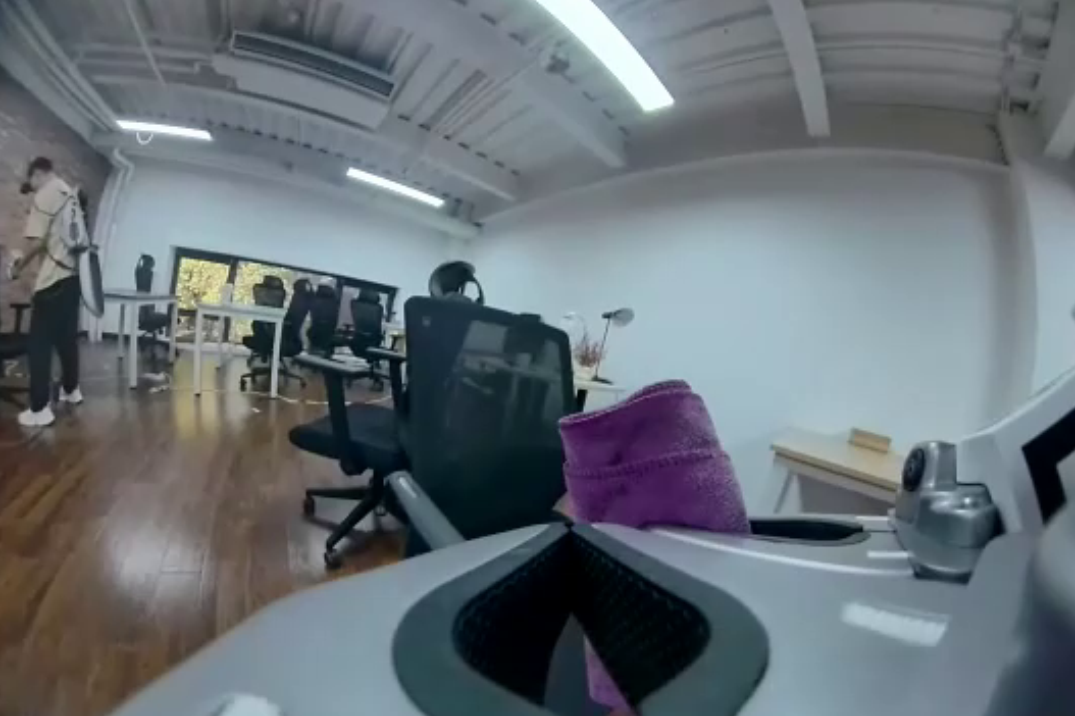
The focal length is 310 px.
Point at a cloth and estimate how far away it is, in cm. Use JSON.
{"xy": [645, 459], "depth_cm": 13.3}
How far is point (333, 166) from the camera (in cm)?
304.0
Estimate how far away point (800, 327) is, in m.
1.695
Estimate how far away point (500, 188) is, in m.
3.471
